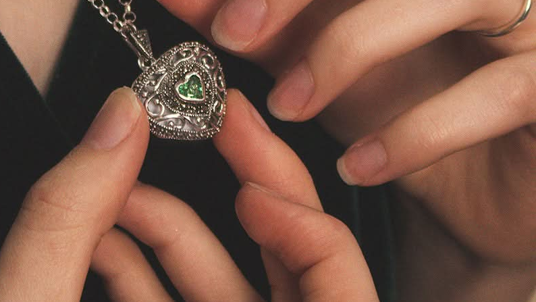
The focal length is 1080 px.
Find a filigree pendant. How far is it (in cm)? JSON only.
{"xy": [181, 90], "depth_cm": 25.5}
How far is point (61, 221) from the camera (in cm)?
20.7
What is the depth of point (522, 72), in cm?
26.3
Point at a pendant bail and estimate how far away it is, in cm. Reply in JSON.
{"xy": [138, 44], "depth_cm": 26.9}
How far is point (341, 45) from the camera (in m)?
0.250
